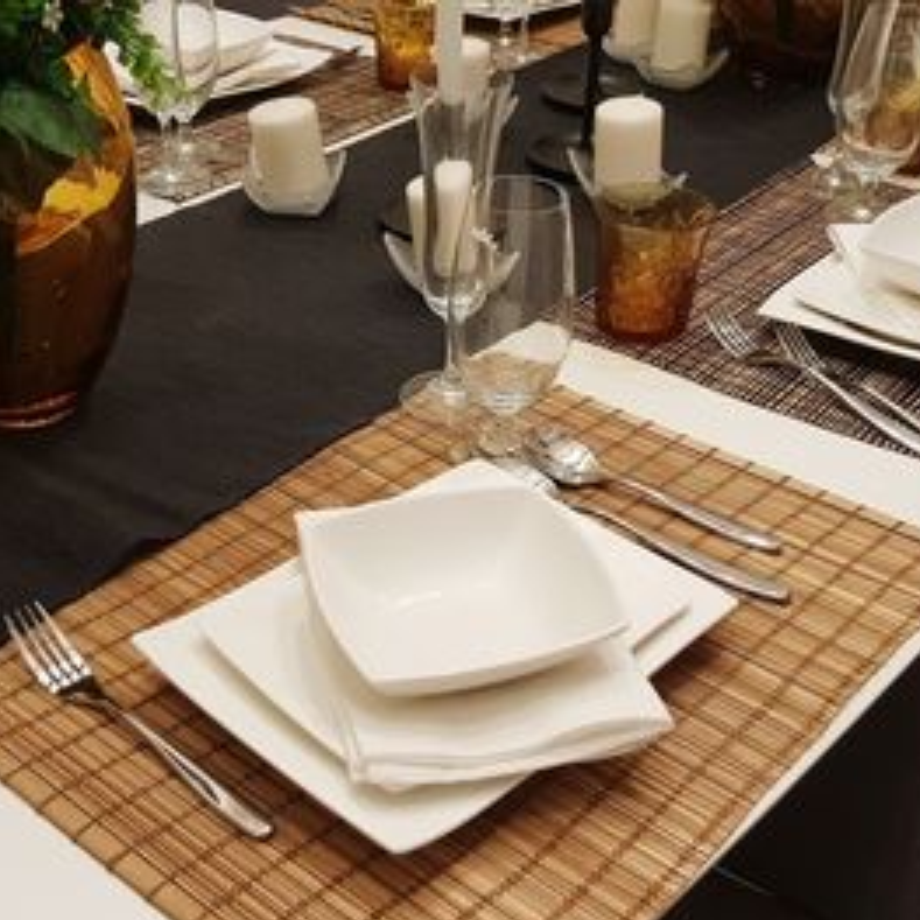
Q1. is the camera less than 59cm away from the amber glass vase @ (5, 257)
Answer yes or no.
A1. no

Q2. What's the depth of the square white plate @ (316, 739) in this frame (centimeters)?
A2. approx. 90.9cm

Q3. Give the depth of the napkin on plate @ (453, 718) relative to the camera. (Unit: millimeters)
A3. approx. 912mm

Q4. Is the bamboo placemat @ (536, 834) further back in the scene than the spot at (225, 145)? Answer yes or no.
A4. no

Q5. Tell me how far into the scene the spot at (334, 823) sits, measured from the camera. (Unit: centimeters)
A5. approx. 90.5cm

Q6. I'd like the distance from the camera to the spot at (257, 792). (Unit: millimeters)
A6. approx. 921mm

